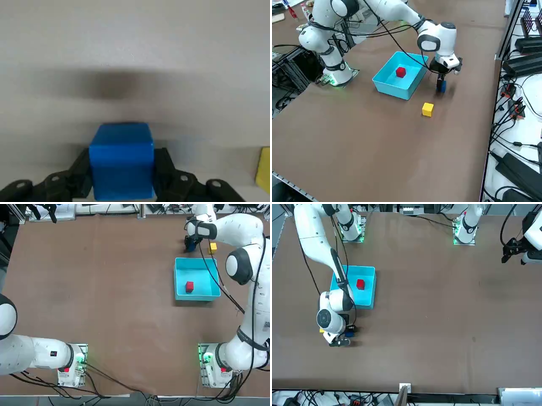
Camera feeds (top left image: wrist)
Tell me the distance between the camera and the spot at (249, 28). (in mm) Reply in plain English.
Answer: Measured from the camera, the spot at (249, 28) is 164 millimeters away.
For this image, determine the depth of the blue block seen at (122, 158). (in mm) Reply in plain English.
Answer: The depth of the blue block seen at (122, 158) is 118 millimeters.
Give the 3D distance separating the blue block seen at (122, 158) and the spot at (102, 85). (in mm) Reply in plain English.
Answer: In the real scene, the blue block seen at (122, 158) and the spot at (102, 85) are separated by 79 millimeters, point to point.
Is the separation between the spot at (102, 85) and the camera under 400 millimeters? Return a boolean.
Answer: true
